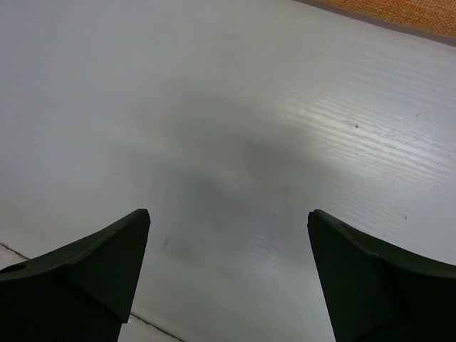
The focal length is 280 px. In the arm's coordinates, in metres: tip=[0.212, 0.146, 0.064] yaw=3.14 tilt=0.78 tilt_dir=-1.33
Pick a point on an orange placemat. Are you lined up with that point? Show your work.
Orange placemat: at (431, 16)
Spot straight below the gripper: (252, 190)
Gap right in the image ~ 0.117 m
Gap up in the image ~ 0.117 m
Image right, in the arm's axes = (cos(yaw), sin(yaw)) = (cos(3.14), sin(3.14)) = (-1.000, 0.002)
Image up, in the arm's axes = (-sin(yaw), cos(yaw)) = (-0.002, -1.000)
Move = gap right * image right + gap up * image up = 0.117 * (-1.000, 0.002) + 0.117 * (-0.002, -1.000) = (-0.117, -0.117) m
New position = tip + move = (0.212, 0.146) + (-0.117, -0.117) = (0.095, 0.029) m
Distance to move = sqrt((-0.117)**2 + (-0.117)**2) = 0.165 m
Lined up (within 0.02 m)? 0.165 >= 0.02, so no
